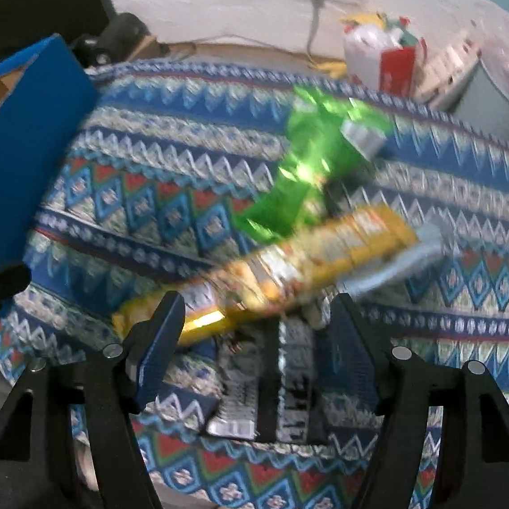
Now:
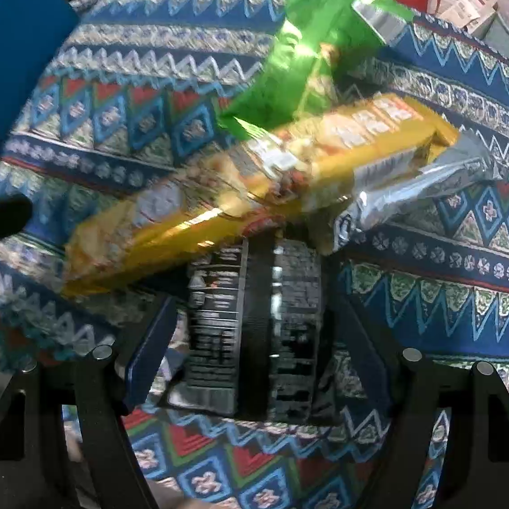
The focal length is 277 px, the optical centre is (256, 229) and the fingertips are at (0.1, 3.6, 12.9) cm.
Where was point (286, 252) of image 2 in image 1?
[288, 328]
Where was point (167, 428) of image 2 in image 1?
[200, 453]
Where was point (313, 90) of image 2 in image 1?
[307, 210]
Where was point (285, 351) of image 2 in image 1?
[288, 395]
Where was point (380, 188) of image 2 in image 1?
[355, 282]
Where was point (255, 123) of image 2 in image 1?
[264, 227]
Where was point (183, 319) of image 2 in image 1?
[214, 374]
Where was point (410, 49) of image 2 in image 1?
[392, 144]
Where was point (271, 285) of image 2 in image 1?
[278, 350]
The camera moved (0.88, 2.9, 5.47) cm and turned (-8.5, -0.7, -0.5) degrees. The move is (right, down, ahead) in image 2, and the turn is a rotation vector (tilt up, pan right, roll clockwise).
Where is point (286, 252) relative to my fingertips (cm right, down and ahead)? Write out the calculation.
Match in image 1: (288, 328)
Lens distortion: too large to triangulate
Depth by eye ≈ 12.8 cm
Right of the camera = (x - centre x) × depth / focal length = (286 - 256) × 12.8 / 277 = 1.4 cm
Down from the camera = (y - centre y) × depth / focal length = (252 - 229) × 12.8 / 277 = 1.1 cm
From the fingertips = (right, down, depth) - fingertips = (1.4, 1.1, 12.8) - (0.1, 3.6, 12.9) = (1.3, -2.5, -0.1) cm
If I closed now, would that point be between the fingertips? no
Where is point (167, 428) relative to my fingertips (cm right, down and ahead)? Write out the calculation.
Match in image 1: (200, 453)
Lens distortion: too large to triangulate
Depth by eye ≈ 11.9 cm
Right of the camera ≈ -5.0 cm
Down from the camera ≈ 11.2 cm
From the fingertips = (right, down, depth) - fingertips = (-5.0, 11.2, 11.9) - (0.1, 3.6, 12.9) = (-5.1, 7.6, -1.0) cm
If I closed now, would that point be between the fingertips? no
